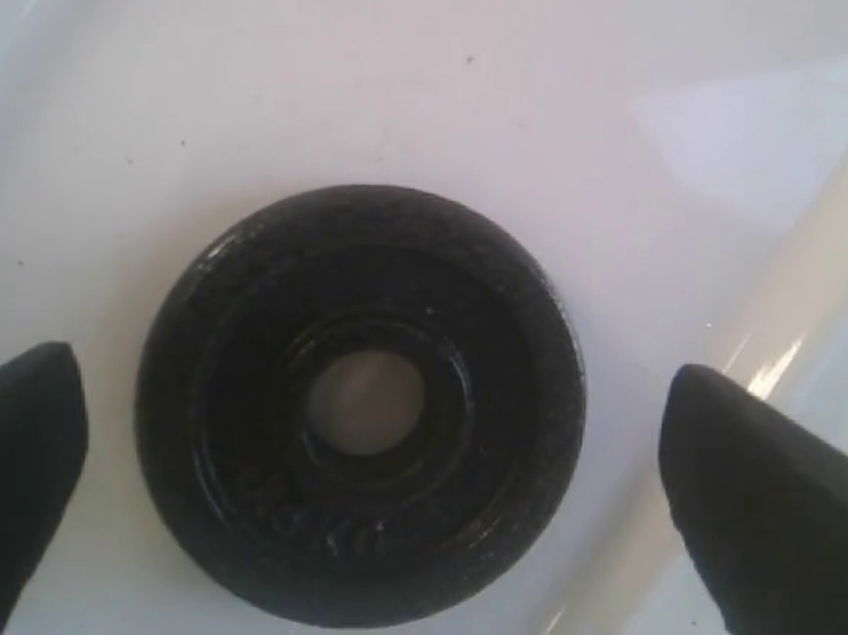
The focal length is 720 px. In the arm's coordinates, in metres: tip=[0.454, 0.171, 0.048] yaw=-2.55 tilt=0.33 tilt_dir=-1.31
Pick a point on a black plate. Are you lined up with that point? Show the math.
Black plate: at (360, 404)
Going straight down, the gripper lands at: (370, 399)
Error right in the image ≈ -0.002 m
Error up in the image ≈ -0.001 m
Image right, in the arm's axes = (cos(yaw), sin(yaw)) = (cos(-2.55), sin(-2.55)) = (-0.830, -0.558)
Image up, in the arm's axes = (-sin(yaw), cos(yaw)) = (0.558, -0.830)
Move = error right × image right + error up × image up = -0.002 × (-0.830, -0.558) + (-0.001) × (0.558, -0.830) = (0.001, 0.002) m
New position = tip + move = (0.454, 0.171) + (0.001, 0.002) = (0.455, 0.173) m
Distance to move = √(0.001² + 0.002²) = 0.002 m
Lined up (within 0.02 m)? 0.002 < 0.02, so yes
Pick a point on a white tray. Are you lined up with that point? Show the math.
White tray: at (627, 63)
Going straight down, the gripper lands at: (370, 399)
Error right in the image ≈ 0.054 m
Error up in the image ≈ 0.072 m
Image right, in the arm's axes = (cos(yaw), sin(yaw)) = (cos(-2.55), sin(-2.55)) = (-0.830, -0.558)
Image up, in the arm's axes = (-sin(yaw), cos(yaw)) = (0.558, -0.830)
Move = error right × image right + error up × image up = 0.054 × (-0.830, -0.558) + 0.072 × (0.558, -0.830) = (-0.005, -0.090) m
New position = tip + move = (0.454, 0.171) + (-0.005, -0.090) = (0.449, 0.081) m
Distance to move = √((-0.005)² + (-0.090)²) = 0.090 m
Lined up (within 0.02 m)? 0.090 ≥ 0.02, so no
